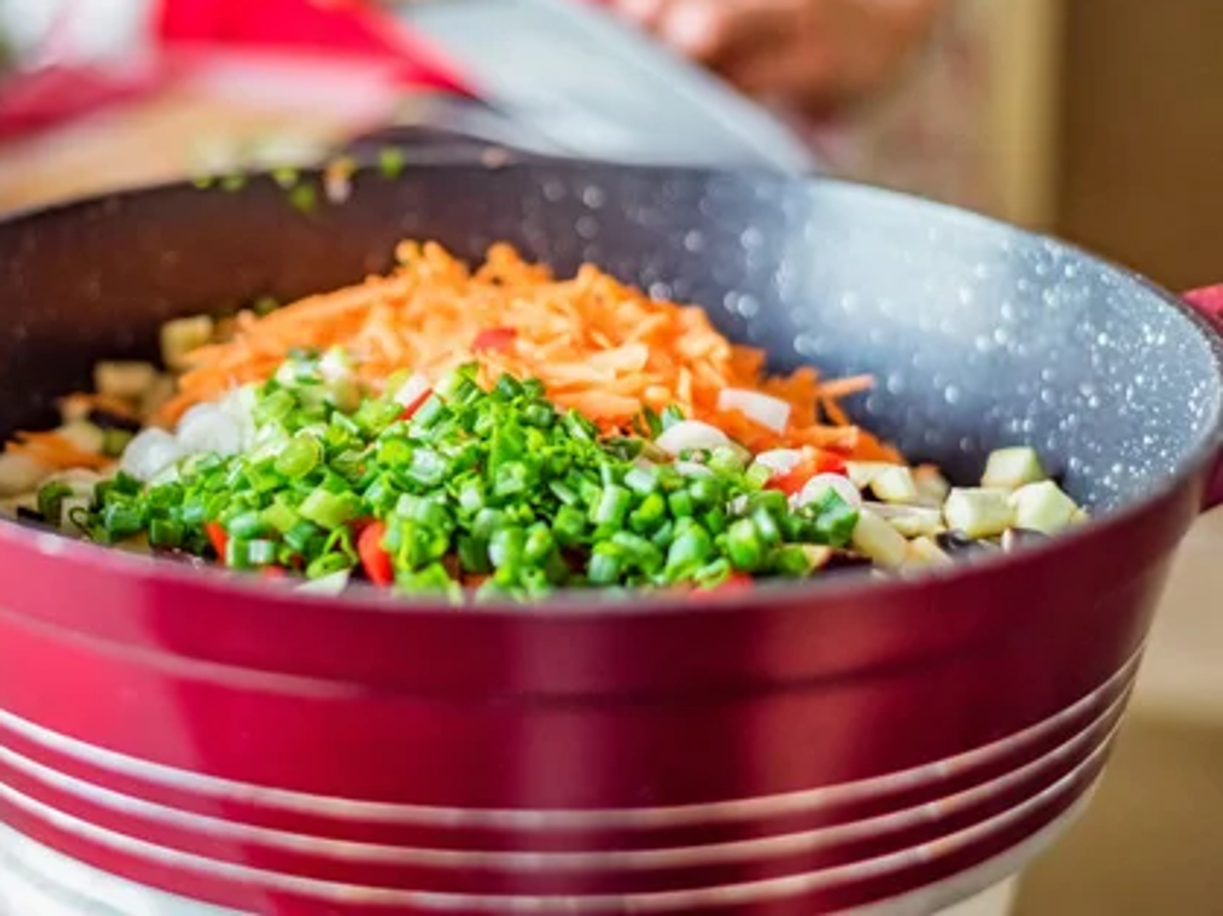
**Question:** What length does the shredded carrot have (cm)?
**Answer:** approx. 14.0 cm

**Question:** How far back from the lens is the shredded carrot (cm)?
**Answer:** approx. 63.2 cm

**Question:** Measure how far the shredded carrot at (535, 342) and the chopped vegetable pile at (494, 450) are from each other. Give it in cm.
**Answer:** approx. 8.1 cm

